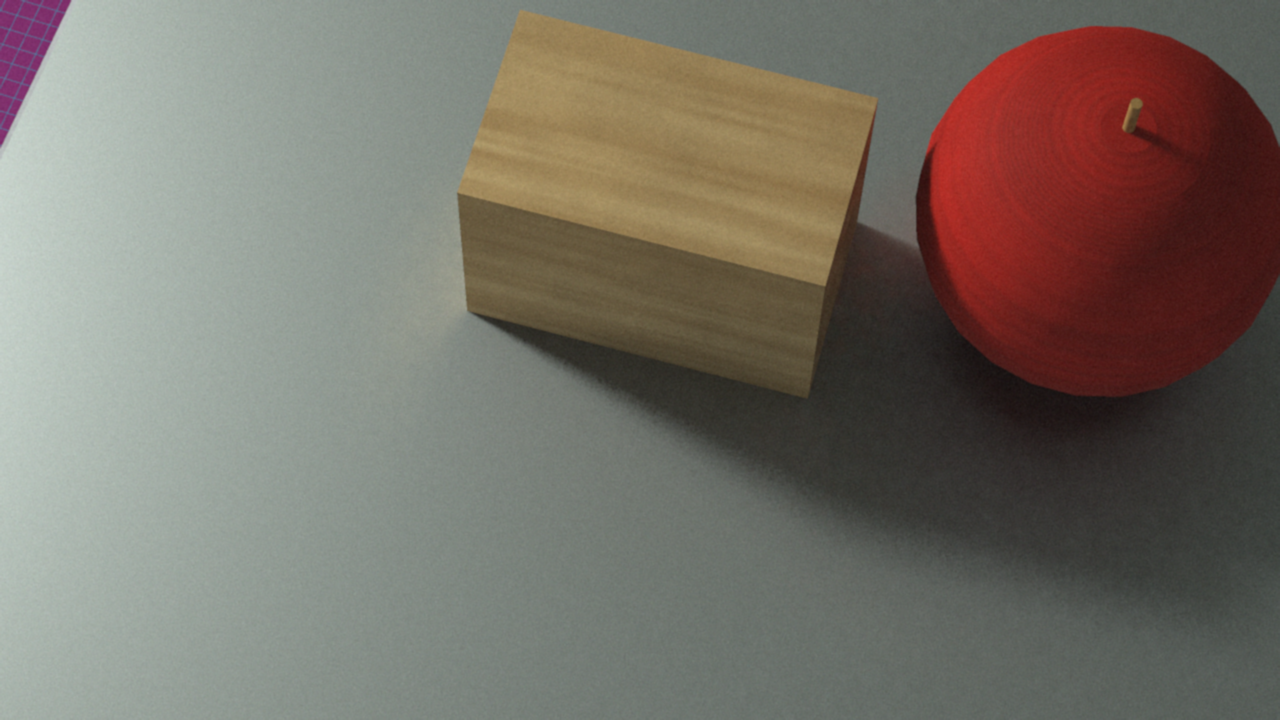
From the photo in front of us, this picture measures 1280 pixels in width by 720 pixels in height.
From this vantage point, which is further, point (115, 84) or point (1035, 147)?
point (115, 84)

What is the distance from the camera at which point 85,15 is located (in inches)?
28.80

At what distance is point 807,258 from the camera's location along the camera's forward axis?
643mm

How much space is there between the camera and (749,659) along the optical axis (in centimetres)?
66.6

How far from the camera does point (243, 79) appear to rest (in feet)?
2.377

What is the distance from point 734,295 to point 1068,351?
72mm

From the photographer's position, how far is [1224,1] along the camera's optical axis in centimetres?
73.8

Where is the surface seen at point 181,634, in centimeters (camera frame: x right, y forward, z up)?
(-9.9, 66.6, -6.0)

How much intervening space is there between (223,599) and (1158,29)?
10.22 inches

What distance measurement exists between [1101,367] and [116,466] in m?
0.218

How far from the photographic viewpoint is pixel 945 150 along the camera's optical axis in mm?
656

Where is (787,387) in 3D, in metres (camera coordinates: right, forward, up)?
(0.033, 0.690, -0.006)

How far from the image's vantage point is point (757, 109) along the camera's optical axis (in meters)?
0.658

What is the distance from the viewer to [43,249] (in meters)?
0.705

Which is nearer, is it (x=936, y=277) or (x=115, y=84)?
(x=936, y=277)

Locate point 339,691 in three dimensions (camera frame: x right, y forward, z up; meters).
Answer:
(-0.065, 0.661, -0.071)

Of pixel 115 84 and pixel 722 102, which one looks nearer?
pixel 722 102

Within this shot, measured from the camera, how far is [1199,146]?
2.092ft

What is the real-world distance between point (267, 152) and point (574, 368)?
0.091 meters

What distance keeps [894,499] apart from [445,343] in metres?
0.107
